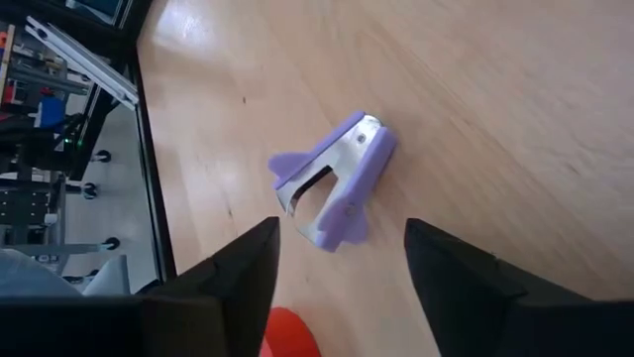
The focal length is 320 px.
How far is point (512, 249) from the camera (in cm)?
9.6
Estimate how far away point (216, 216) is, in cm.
22.4
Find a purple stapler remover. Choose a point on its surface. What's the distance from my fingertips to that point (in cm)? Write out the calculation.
Where the fingertips would meet: pixel (347, 232), depth ~ 10.9 cm
Purple stapler remover: pixel (351, 155), depth ~ 13.0 cm
Ahead = object depth - fingertip depth = 13.0 - 10.9 = 2.1 cm
Right of the fingertips ~ 0.3 cm
Down from the fingertips ~ -2.7 cm
Distance = sqrt(ahead**2 + right**2 + down**2) = sqrt(2.1**2 + 0.3**2 + (-2.7)**2) = 3.4 cm
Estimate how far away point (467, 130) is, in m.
0.110
